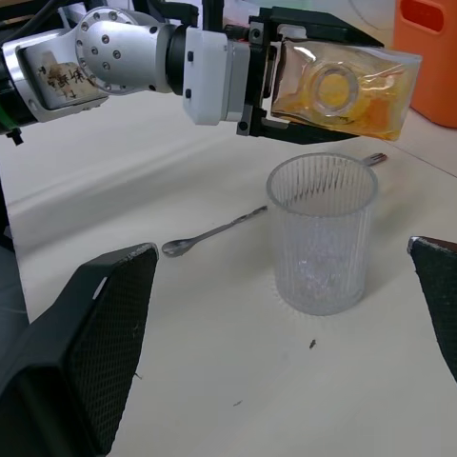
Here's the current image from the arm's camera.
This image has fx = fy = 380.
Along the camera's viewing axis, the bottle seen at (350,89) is 22.8 cm out.
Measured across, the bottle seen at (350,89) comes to 5.0 cm.
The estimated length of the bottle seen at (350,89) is 8.4 cm.
